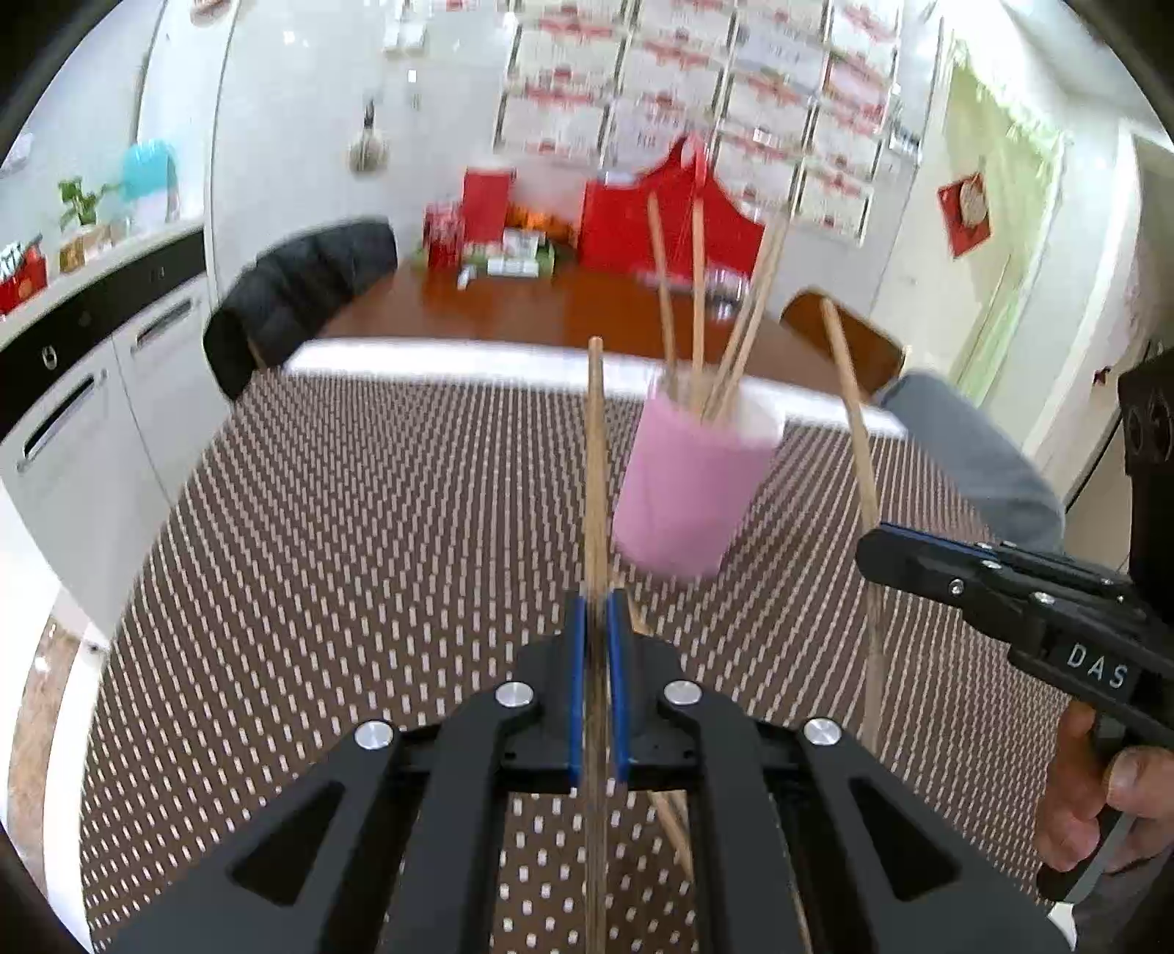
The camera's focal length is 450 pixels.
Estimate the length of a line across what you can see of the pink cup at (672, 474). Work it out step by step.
Real size: about 7.3 cm
Edges: (629, 462), (752, 498)
Apparent size = sqrt((752 - 629)^2 + (498 - 462)^2) = 128 px
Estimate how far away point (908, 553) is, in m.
0.11
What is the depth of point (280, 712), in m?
0.16
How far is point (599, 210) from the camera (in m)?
0.82
